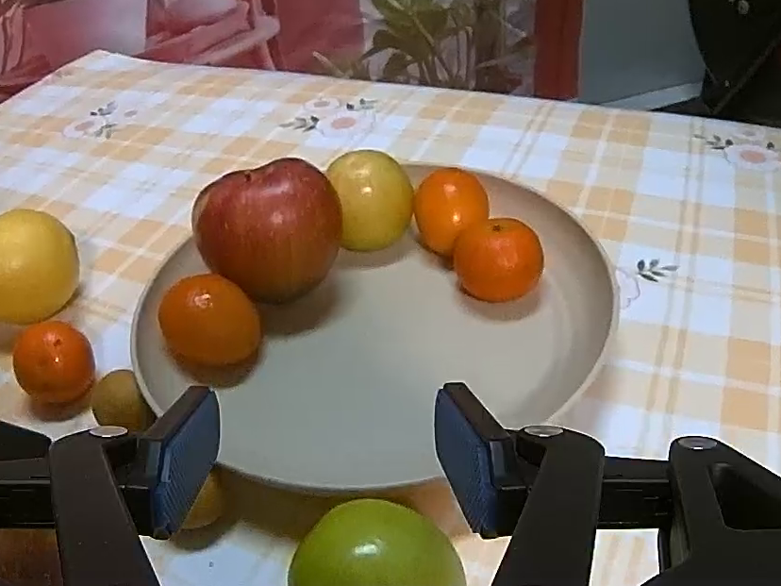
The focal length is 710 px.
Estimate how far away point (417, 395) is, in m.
0.261
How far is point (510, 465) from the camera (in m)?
0.098
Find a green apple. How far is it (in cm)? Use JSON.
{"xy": [376, 547], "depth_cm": 16.9}
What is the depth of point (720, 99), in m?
1.296
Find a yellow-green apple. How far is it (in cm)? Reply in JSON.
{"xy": [372, 200], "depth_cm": 32.0}
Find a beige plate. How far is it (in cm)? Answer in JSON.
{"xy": [360, 406], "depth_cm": 26.1}
